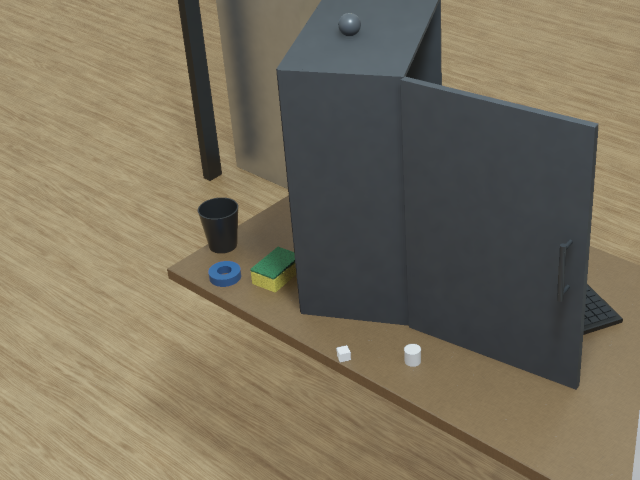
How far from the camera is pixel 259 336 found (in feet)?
11.389

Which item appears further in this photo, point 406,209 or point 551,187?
point 406,209

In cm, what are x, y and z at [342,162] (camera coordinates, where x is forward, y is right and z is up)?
(216.2, 4.2, 14.4)

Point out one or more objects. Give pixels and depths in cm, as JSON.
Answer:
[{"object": "cup", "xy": [220, 223], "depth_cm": 254.3}, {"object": "sponge", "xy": [274, 269], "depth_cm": 246.5}]

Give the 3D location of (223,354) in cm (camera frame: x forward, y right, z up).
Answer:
(341.3, -28.4, -33.7)

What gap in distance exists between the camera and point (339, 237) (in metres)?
2.261

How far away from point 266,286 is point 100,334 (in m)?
1.215

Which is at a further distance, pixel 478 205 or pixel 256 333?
pixel 256 333

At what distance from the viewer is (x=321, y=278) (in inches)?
91.73

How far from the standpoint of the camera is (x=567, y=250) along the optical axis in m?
1.993

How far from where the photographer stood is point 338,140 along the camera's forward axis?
2138mm

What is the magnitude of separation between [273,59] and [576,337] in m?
2.055

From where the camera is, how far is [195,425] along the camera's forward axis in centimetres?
316.7

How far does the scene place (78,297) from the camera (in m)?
3.701

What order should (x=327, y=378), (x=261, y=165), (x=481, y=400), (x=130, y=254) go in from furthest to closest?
(x=261, y=165) → (x=130, y=254) → (x=327, y=378) → (x=481, y=400)

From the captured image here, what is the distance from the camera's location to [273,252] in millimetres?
2518

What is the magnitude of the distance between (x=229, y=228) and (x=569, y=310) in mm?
831

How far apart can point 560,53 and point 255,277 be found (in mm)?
2854
